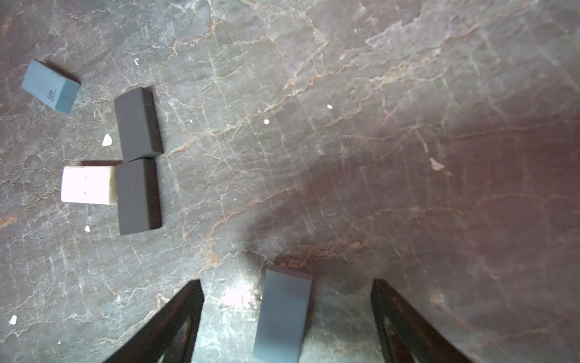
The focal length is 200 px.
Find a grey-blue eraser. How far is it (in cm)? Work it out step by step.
Location: (287, 284)
Opposite edges: (260, 312), (305, 320)
Size in pixels = √((305 - 260)² + (320 - 312)²) = 46 px
Physical size ≈ 2.4 cm
Depth = focal length · physical size / size in pixels = 200 · 2.4 / 46 = 10.4 cm
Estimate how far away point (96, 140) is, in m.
0.156
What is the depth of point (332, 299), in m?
0.111
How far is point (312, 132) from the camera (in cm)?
11.9
